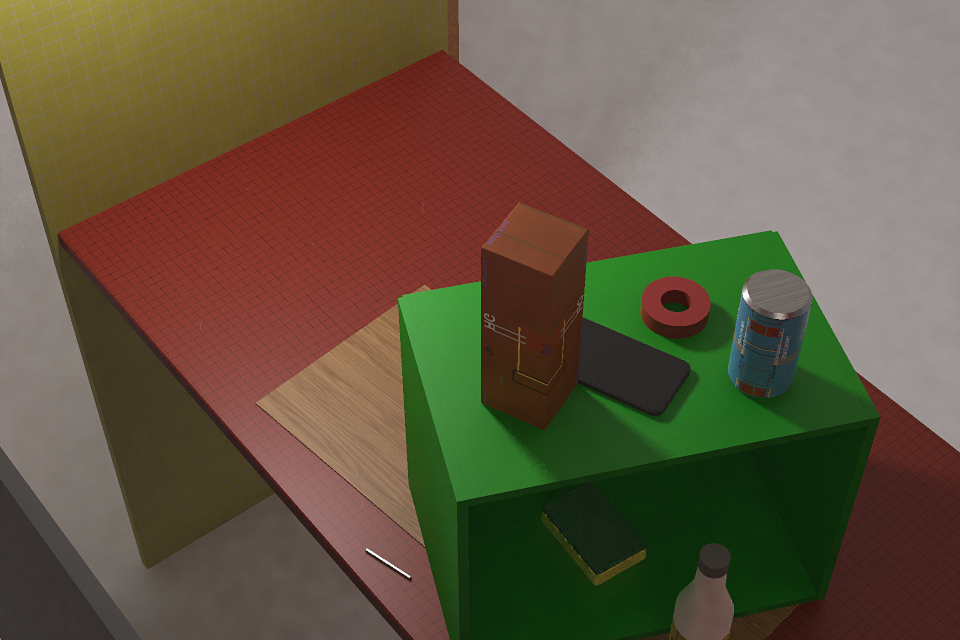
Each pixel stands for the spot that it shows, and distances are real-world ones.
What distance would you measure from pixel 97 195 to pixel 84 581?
769 millimetres

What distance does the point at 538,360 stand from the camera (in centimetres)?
138.4

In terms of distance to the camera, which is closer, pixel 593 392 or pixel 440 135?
pixel 593 392

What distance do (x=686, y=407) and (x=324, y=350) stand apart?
0.641 meters

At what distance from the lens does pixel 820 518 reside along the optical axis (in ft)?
5.382

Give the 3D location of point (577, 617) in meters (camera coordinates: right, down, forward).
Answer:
(0.109, 0.333, 1.672)

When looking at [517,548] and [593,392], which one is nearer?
[593,392]

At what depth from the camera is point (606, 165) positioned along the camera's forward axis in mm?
3492

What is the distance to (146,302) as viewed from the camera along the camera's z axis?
2.024 m

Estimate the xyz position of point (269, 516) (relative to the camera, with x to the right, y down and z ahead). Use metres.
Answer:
(-0.396, 0.370, 2.808)

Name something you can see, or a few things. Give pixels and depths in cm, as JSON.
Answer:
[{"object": "bottle", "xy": [705, 600], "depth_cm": 149.5}]

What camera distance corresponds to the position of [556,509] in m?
1.739

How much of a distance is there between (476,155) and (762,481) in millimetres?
707

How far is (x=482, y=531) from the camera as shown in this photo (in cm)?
175.2

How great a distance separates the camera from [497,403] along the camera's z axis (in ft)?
4.799

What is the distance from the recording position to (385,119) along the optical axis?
2.290 meters

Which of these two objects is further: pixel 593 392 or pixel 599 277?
pixel 599 277

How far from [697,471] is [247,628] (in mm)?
1131
